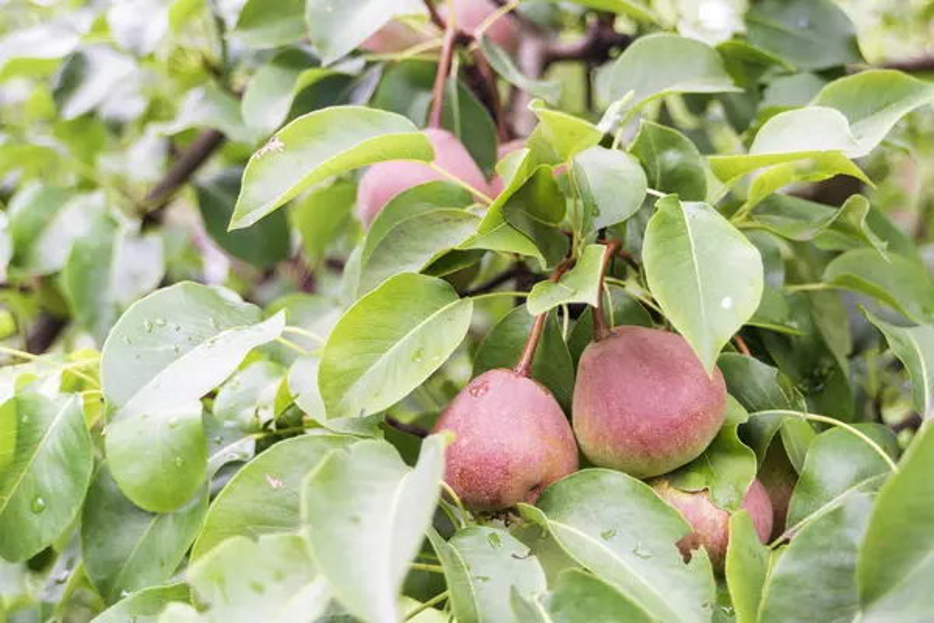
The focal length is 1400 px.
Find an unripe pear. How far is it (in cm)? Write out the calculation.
Pixel: (645, 402)
Edge pixels: (578, 376), (718, 430)
Size in pixels = sqrt((718 - 578)^2 + (430 - 376)^2) = 150 px
Physical size: about 5.6 cm
Distance from the camera = focal length * physical size / size in pixels = 1400 * 5.6 / 150 = 52.3 cm
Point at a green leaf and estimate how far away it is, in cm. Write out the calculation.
Pixel: (323, 154)
Edge pixels: (240, 192), (410, 122)
Size in pixels = sqrt((410 - 240)^2 + (192 - 122)^2) = 184 px
Physical size: about 6.9 cm
Distance from the camera = focal length * physical size / size in pixels = 1400 * 6.9 / 184 = 52.5 cm
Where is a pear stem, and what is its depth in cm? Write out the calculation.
Pixel: (539, 326)
Edge pixels: (520, 374), (567, 257)
Size in pixels = sqrt((567 - 520)^2 + (374 - 257)^2) = 126 px
Physical size: about 4.8 cm
Distance from the camera = focal length * physical size / size in pixels = 1400 * 4.8 / 126 = 53.3 cm
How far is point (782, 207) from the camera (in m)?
0.626
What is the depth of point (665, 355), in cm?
52.6
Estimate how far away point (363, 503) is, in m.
0.426
